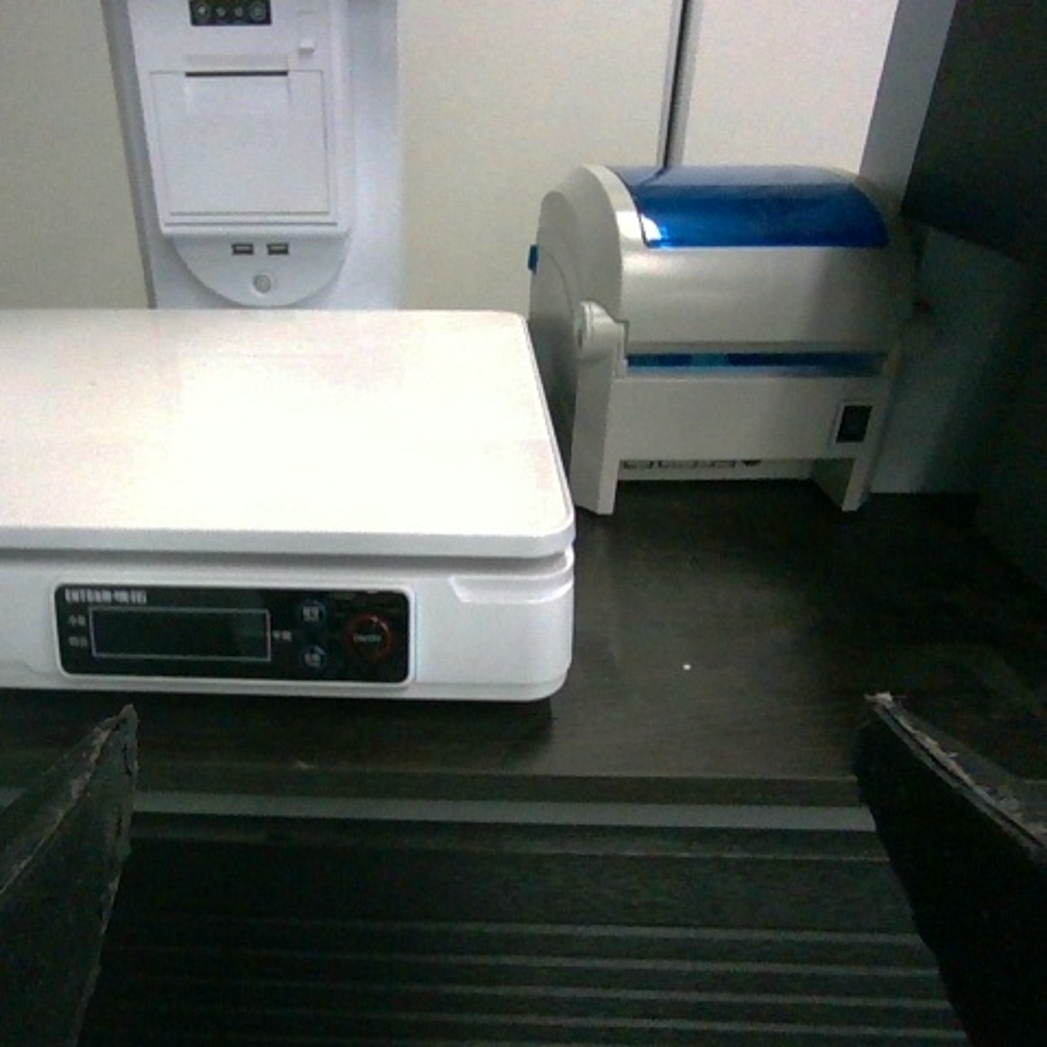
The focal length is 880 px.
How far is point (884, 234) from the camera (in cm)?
44.3
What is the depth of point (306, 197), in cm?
56.1
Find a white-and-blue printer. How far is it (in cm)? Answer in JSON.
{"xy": [720, 310], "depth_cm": 44.5}
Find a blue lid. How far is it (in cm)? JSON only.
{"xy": [788, 223], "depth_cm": 44.8}
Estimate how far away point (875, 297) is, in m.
0.443
